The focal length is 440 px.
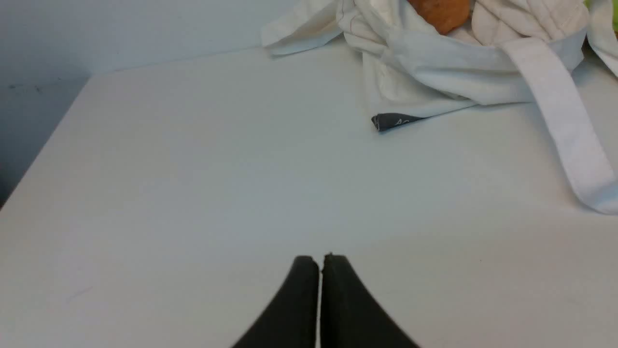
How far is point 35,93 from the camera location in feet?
1.984

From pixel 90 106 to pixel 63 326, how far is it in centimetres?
30.5

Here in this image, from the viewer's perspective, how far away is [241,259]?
30.2 cm

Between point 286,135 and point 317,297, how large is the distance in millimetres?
317

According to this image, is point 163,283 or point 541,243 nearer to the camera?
point 541,243

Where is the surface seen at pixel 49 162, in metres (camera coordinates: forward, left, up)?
(0.436, 0.260, 0.017)

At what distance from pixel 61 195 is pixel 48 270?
9.0 cm

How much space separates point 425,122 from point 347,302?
318 mm

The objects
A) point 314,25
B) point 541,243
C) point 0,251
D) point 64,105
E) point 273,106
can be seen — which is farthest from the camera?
point 64,105

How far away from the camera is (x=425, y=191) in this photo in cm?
32.2

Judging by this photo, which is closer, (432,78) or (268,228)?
(268,228)

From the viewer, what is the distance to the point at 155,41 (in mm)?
555

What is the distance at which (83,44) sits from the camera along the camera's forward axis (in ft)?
1.826

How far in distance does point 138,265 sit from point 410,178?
21.1 centimetres

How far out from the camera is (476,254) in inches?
10.78

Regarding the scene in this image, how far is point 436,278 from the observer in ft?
0.873

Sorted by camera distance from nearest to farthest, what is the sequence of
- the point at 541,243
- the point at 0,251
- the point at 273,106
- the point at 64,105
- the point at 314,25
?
1. the point at 541,243
2. the point at 0,251
3. the point at 273,106
4. the point at 314,25
5. the point at 64,105

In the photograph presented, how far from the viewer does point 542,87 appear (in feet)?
0.949

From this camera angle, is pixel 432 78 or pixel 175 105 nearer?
pixel 432 78

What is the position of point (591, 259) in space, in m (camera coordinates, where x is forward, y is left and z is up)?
(0.260, -0.167, -0.047)

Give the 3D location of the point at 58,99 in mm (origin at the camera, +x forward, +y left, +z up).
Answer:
(612, 353, 111)

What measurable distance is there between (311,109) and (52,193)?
0.250 meters

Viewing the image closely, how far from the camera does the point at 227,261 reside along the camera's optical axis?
0.304m
